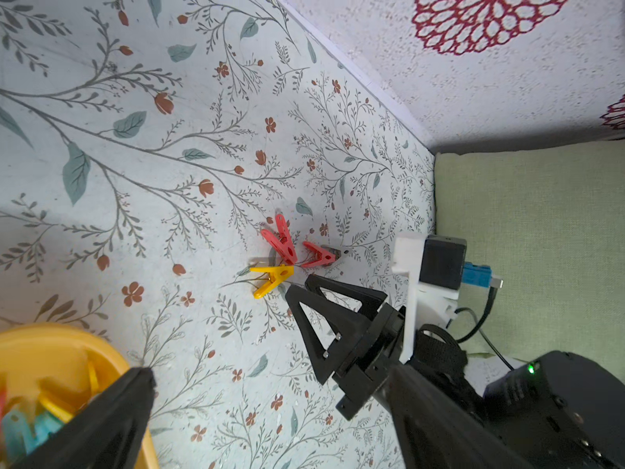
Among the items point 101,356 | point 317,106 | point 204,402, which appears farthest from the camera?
point 317,106

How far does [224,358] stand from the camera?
0.810ft

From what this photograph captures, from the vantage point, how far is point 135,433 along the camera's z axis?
76 millimetres

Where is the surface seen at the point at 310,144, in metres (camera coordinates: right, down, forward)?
(-0.006, -0.110, 0.342)

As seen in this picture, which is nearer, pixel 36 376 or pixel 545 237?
pixel 36 376

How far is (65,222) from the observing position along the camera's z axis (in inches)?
6.31

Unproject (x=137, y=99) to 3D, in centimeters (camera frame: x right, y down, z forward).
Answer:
(-14.3, -10.4, 19.5)

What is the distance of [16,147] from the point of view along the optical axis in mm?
143

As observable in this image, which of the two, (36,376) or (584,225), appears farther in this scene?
(584,225)

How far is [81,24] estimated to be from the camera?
0.17 metres

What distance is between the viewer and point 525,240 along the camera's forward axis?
1.717 feet

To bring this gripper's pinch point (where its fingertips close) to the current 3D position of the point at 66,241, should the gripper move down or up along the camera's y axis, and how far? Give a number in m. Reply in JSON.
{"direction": "up", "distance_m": 0.045}

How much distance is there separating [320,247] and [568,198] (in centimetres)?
46.5

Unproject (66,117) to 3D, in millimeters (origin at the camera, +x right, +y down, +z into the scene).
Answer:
(-174, -78, 162)

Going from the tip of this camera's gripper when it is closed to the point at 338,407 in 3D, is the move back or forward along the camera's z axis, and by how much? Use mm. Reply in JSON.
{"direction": "forward", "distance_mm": 112}

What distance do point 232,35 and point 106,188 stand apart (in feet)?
0.64

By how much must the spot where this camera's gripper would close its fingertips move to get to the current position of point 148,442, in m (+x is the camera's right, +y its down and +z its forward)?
(-0.081, 0.063, 0.045)

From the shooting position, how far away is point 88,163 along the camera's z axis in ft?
0.56

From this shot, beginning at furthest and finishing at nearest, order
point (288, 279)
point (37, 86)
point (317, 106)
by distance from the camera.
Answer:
point (317, 106)
point (288, 279)
point (37, 86)

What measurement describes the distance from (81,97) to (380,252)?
424mm

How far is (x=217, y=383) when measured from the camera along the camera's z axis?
241 millimetres

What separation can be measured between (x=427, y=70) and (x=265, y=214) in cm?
37.3

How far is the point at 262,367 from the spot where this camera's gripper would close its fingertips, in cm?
20.9

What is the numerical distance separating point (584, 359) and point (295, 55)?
0.37 metres

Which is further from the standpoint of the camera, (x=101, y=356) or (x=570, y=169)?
(x=570, y=169)

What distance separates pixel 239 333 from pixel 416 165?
1.589ft

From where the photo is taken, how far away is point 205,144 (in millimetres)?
237
